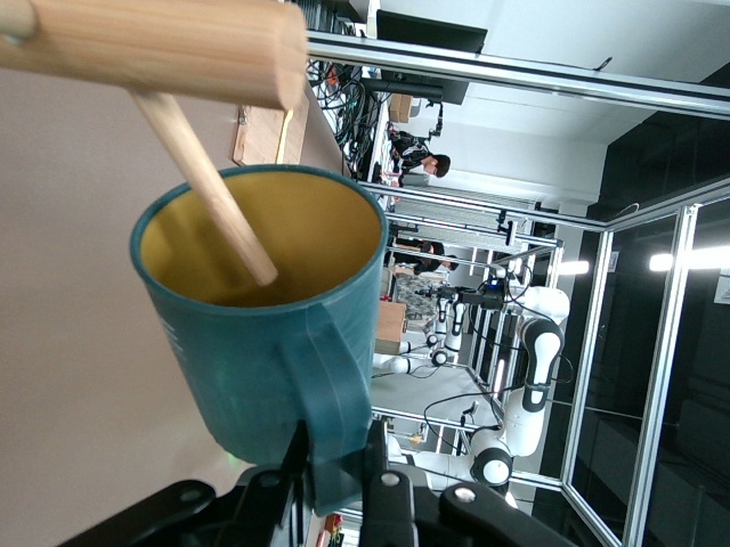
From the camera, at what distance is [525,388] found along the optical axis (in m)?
1.177

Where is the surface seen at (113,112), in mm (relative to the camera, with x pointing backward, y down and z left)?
(-444, -169, 259)

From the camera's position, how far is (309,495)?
0.466 ft

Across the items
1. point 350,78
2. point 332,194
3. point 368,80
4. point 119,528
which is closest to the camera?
point 119,528

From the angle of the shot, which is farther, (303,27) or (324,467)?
(324,467)

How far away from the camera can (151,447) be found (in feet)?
2.081

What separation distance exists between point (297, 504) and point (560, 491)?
205.0 cm

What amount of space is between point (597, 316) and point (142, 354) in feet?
5.807

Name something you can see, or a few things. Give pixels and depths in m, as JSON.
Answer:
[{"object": "peg", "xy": [204, 188], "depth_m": 0.136}]

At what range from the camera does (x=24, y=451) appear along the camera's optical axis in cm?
41.1

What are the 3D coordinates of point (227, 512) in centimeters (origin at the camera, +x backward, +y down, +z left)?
(-11.1, 5.9, 3.6)

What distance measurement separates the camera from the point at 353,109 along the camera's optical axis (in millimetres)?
1518

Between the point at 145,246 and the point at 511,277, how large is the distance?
1173mm

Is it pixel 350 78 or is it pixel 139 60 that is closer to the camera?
pixel 139 60

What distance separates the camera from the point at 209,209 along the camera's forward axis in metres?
0.142

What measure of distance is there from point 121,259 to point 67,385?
14.3 cm

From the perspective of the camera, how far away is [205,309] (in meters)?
0.115

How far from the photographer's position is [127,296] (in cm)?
51.9
